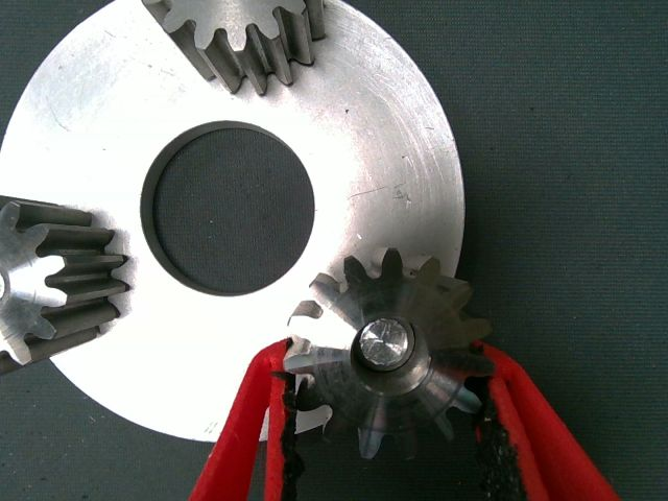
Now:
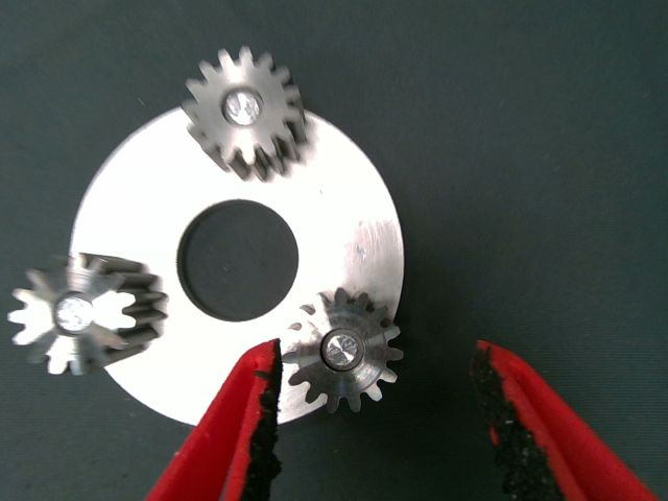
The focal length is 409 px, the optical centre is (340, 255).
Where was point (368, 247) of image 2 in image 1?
[414, 191]
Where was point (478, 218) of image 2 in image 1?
[566, 152]
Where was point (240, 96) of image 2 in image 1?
out of view
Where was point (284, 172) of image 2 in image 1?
[293, 83]
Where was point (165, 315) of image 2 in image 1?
[130, 287]
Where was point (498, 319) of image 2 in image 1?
[589, 294]
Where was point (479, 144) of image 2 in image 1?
[571, 45]
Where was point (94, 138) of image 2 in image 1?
[22, 36]
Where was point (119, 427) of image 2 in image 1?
[75, 434]
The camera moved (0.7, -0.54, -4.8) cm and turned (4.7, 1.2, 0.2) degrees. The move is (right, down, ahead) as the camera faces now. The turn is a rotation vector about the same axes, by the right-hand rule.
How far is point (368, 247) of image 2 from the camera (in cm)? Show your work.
Same point in image 1: (414, 191)
Lens distortion: small
Without the rotation = (414, 191) rotated by (-4.7, -1.2, -0.2) degrees = (404, 225)
Disparity in x = 404 − 368 = 36 px
Pixels from centre = 404 − 340 = 64 px
Depth = (focal length × move right − pixels from centre × move ahead) / disparity = (409 × 0.7 − 64 × (-4.8)) / 36 = (286.3 − (-307.2)) / 36 = 593.5 / 36 = 16.5 cm
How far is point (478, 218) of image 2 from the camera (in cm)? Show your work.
Same point in image 1: (566, 152)
Lens distortion: small
Without the rotation = (566, 152) rotated by (-4.7, -1.2, -0.2) degrees = (551, 187)
Disparity in x = 551 − 478 = 73 px
Pixels from centre = 551 − 340 = 211 px
Depth = (focal length × move right − pixels from centre × move ahead) / disparity = (409 × 0.7 − 211 × (-4.8)) / 73 = (286.3 − (-1012.8)) / 73 = 1299.1 / 73 = 17.8 cm
